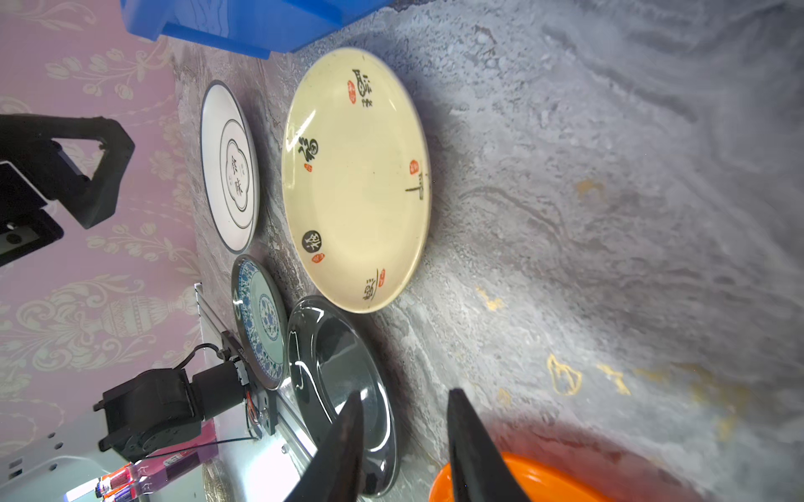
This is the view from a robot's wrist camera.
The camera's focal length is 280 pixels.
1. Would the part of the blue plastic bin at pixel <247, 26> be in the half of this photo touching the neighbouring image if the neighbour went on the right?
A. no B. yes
A.
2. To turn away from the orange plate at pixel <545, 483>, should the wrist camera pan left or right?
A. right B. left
B.
